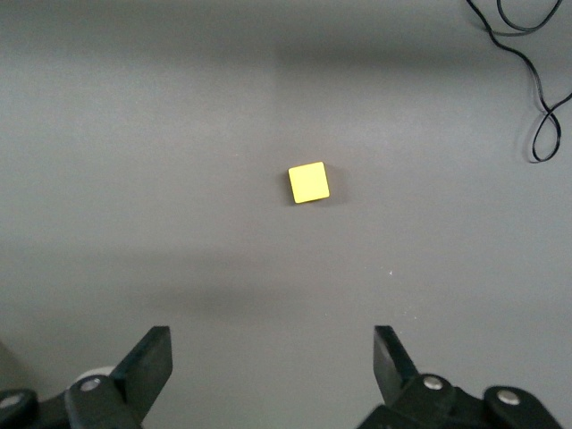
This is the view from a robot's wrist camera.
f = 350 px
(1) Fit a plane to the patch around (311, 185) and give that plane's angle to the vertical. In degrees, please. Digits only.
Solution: 88
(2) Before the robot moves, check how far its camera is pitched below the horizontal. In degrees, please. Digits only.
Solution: 81
